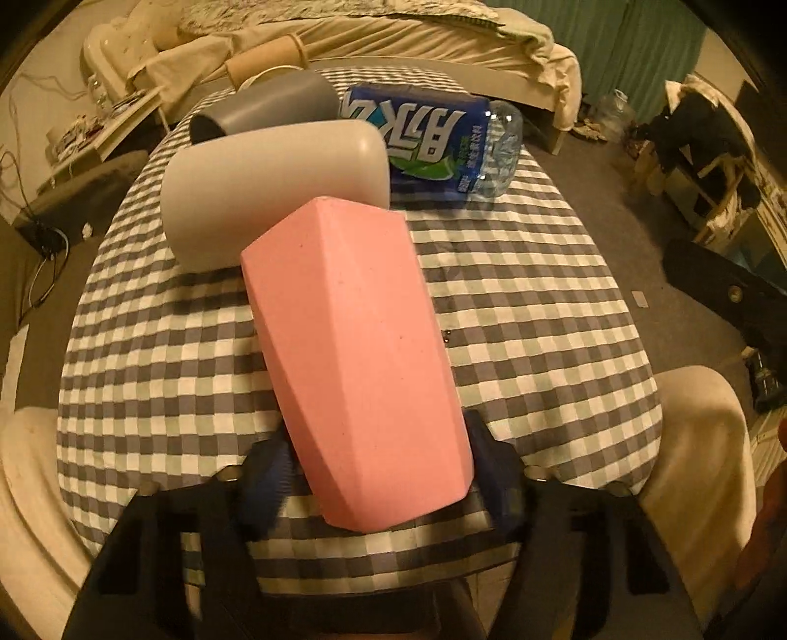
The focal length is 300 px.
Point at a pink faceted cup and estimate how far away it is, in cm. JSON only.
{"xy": [354, 365], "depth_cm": 7.9}
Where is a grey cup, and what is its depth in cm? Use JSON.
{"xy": [281, 106], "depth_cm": 15.1}
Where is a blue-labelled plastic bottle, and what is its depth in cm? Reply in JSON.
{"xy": [433, 143], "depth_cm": 14.6}
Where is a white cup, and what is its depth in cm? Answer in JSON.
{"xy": [276, 192], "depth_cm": 10.9}
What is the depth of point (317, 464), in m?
0.082
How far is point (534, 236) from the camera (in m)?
0.177
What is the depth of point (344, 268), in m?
0.082
